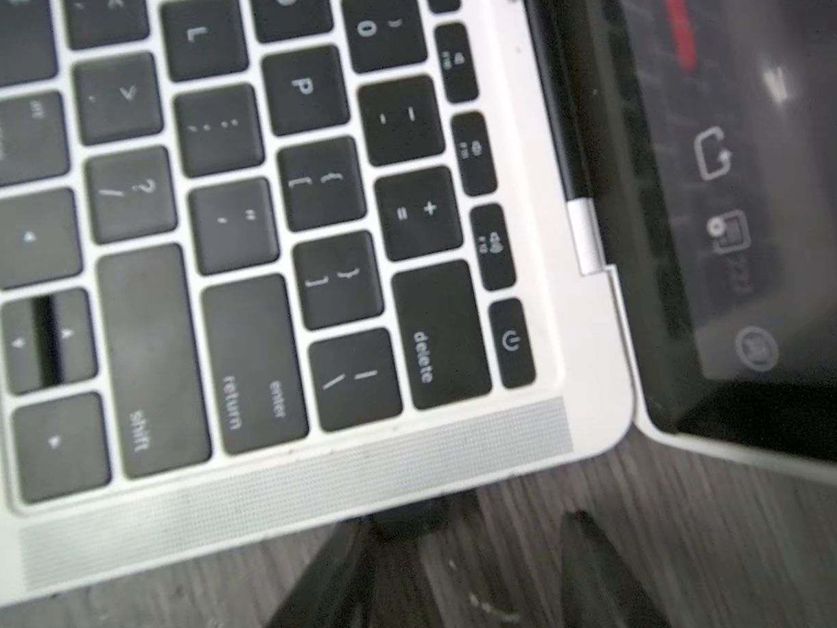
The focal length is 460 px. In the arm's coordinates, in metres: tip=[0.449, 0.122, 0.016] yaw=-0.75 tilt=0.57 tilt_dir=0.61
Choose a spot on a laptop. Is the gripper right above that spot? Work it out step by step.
Laptop: at (359, 176)
Where the gripper would land: (475, 526)
Gap right in the picture ≈ -0.026 m
Gap up in the picture ≈ 0.069 m
Picture right, in the arm's axes = (cos(yaw), sin(yaw)) = (cos(-0.75), sin(-0.75)) = (0.732, -0.682)
Picture up, in the arm's axes = (-sin(yaw), cos(yaw)) = (0.682, 0.732)
Move = gap right × picture right + gap up × picture up = -0.026 × (0.732, -0.682) + 0.069 × (0.682, 0.732) = (0.028, 0.068) m
Goal = tip + move = (0.449, 0.122) + (0.028, 0.068) = (0.477, 0.190) m
Distance to move = √(0.028² + 0.068²) = 0.074 m
Lined up (within 0.02 m)? 0.074 ≥ 0.02, so no
